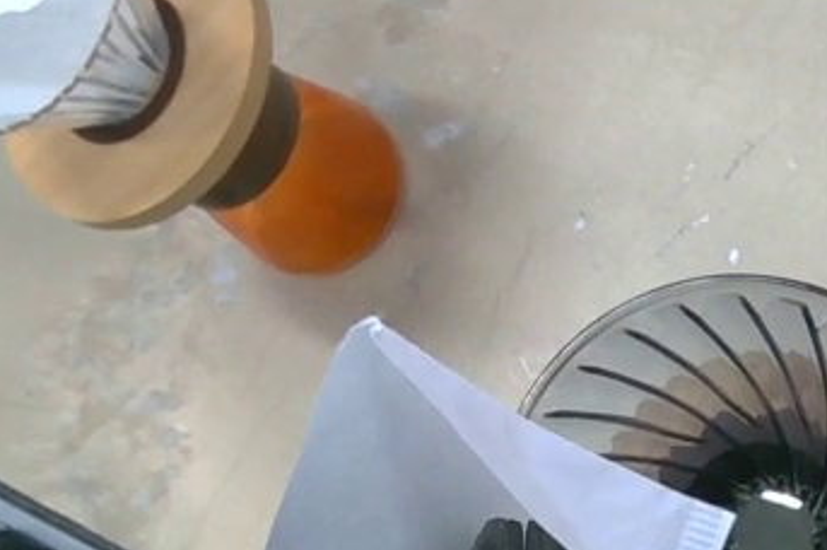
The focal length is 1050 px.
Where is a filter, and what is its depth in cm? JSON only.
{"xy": [738, 384], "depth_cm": 26.3}
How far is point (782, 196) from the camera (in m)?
0.44
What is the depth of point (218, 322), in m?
0.53
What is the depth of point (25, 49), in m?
0.31
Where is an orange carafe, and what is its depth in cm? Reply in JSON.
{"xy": [314, 223], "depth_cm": 47.4}
